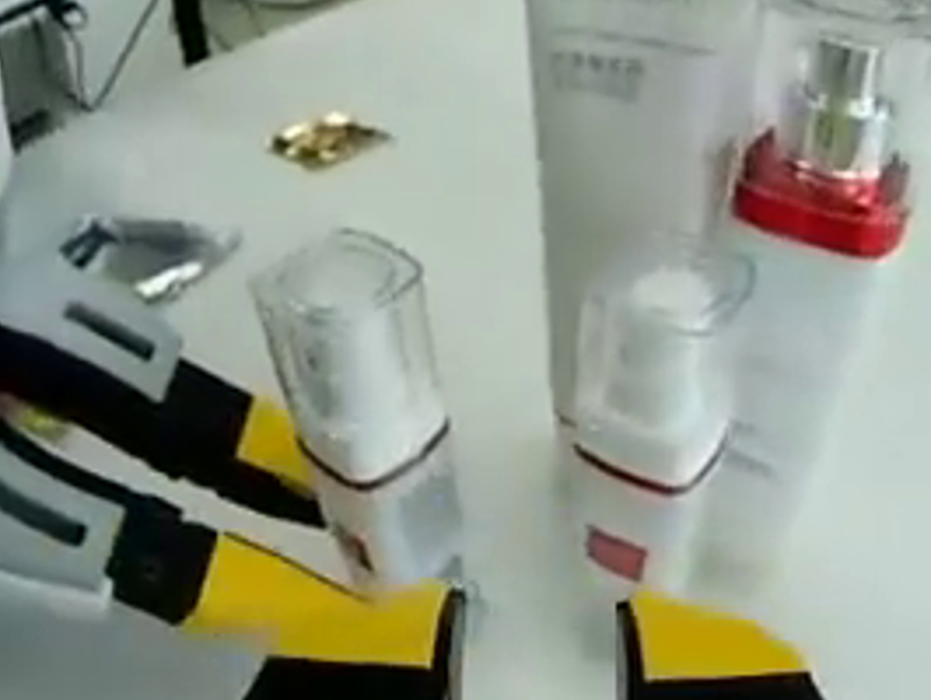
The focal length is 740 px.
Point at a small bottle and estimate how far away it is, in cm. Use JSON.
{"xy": [358, 341], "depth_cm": 12.5}
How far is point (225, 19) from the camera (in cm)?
345.3
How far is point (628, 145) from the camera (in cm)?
16.5
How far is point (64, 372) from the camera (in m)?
0.153
